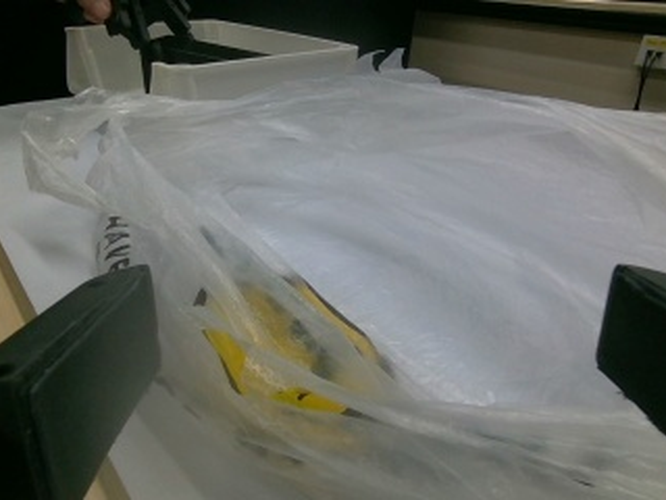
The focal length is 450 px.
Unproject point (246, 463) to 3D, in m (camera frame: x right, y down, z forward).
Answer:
(-0.031, 0.077, 0.164)

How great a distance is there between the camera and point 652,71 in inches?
48.80

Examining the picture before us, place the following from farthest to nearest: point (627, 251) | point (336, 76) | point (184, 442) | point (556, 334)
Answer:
point (336, 76) > point (627, 251) > point (556, 334) > point (184, 442)

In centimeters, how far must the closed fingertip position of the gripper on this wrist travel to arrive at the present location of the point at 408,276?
14.6

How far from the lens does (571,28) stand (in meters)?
1.341

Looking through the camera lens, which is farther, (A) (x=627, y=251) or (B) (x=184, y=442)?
(A) (x=627, y=251)

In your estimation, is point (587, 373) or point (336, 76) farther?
point (336, 76)

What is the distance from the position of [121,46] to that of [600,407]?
645mm

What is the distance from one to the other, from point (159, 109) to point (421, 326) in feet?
0.899

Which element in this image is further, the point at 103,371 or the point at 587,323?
the point at 587,323

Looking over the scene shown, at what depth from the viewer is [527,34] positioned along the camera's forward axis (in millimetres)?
1436

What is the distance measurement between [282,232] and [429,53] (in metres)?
1.647

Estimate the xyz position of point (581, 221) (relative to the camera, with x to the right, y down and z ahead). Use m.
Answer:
(0.170, -0.019, 0.307)

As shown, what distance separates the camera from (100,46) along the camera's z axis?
571 mm

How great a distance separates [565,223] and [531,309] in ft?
0.341

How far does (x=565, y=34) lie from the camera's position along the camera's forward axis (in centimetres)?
136.0

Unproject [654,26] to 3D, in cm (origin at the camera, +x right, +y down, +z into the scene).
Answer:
(85.5, -59.5, 118.7)

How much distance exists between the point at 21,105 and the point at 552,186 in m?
0.587

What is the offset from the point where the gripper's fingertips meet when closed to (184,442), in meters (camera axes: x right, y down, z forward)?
(-0.066, 0.067, 0.059)

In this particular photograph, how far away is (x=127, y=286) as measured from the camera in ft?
0.265

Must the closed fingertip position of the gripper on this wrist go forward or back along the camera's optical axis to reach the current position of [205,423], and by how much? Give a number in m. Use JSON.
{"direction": "forward", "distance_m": 0.062}

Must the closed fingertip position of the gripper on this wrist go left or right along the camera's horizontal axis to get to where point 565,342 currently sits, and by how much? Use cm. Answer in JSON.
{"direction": "right", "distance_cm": 9.9}

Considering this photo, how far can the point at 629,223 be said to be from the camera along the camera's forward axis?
308mm

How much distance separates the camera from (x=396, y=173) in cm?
36.6

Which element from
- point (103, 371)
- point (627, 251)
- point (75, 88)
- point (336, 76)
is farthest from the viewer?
point (75, 88)

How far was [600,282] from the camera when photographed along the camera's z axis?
0.251 meters
